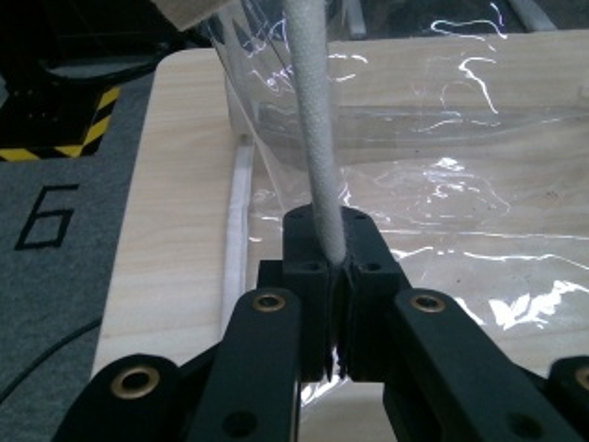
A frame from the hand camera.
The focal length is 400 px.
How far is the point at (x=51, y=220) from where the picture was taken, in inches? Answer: 39.5
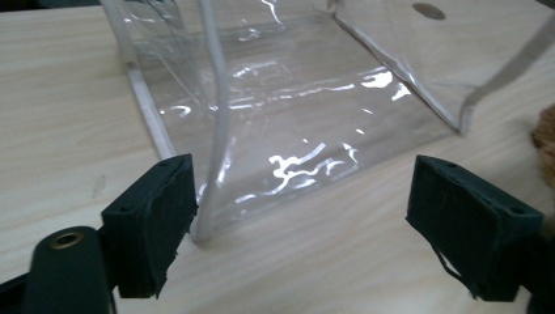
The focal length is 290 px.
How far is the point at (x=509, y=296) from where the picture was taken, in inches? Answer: 2.6
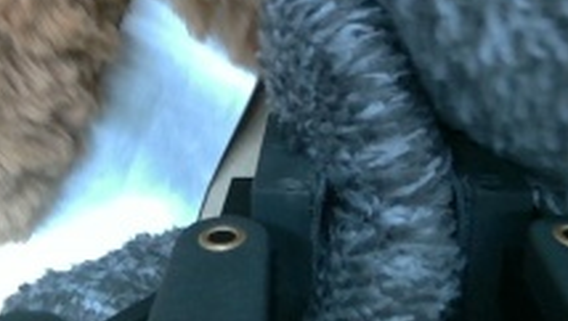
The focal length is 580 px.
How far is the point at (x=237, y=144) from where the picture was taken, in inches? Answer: 5.9
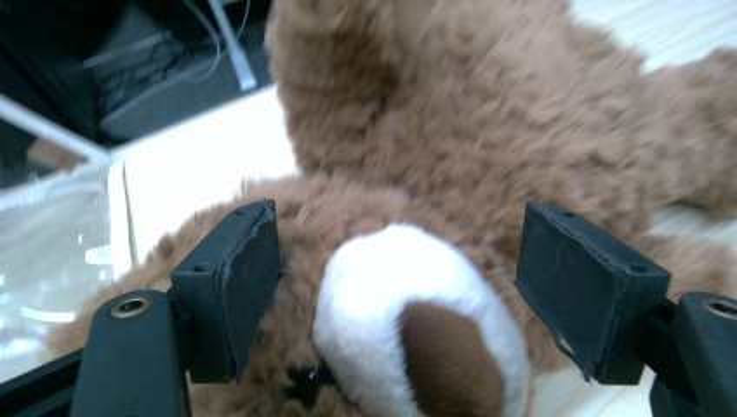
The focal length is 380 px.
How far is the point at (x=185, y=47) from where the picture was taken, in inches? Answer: 77.6
